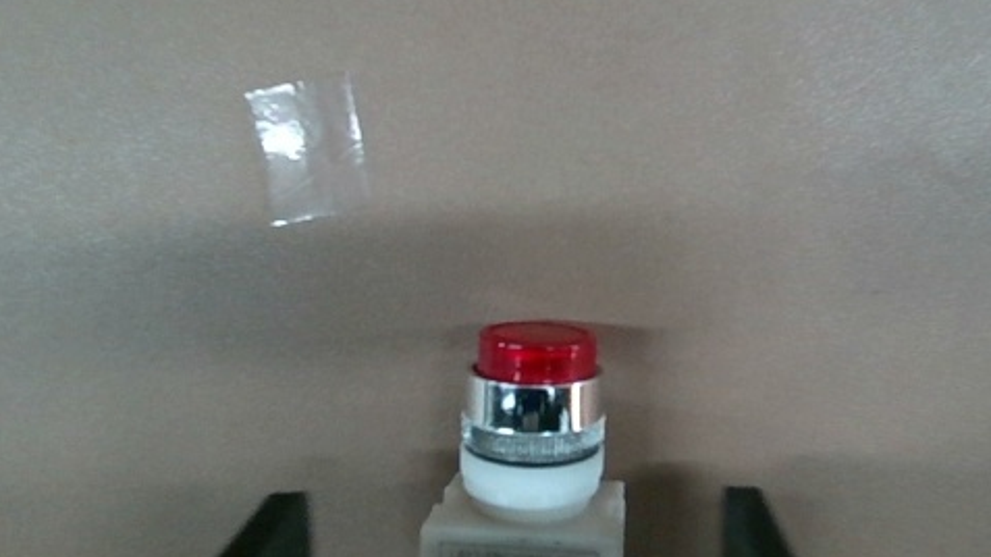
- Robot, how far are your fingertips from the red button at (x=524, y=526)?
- about 0.7 inches
